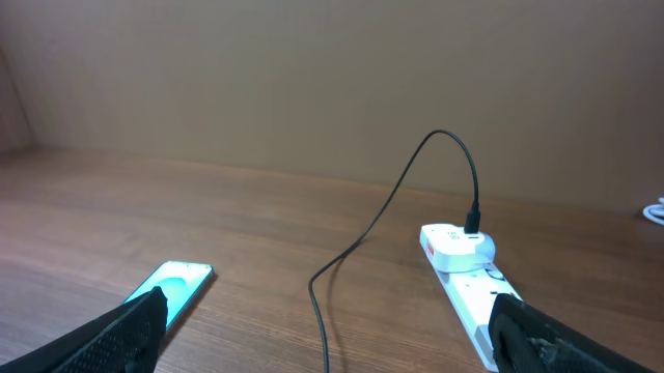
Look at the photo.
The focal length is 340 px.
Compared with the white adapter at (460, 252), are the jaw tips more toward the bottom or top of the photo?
bottom
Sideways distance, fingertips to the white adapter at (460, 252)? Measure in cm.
right: 13.7 cm
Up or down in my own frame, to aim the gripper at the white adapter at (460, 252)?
down
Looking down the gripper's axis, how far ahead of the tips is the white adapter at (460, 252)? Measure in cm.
22.2 cm
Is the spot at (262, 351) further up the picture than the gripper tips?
no
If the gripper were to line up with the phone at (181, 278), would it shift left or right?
left
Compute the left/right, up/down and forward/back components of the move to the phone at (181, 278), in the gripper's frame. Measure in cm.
left: 16.8 cm, down: 18.0 cm, forward: 22.7 cm
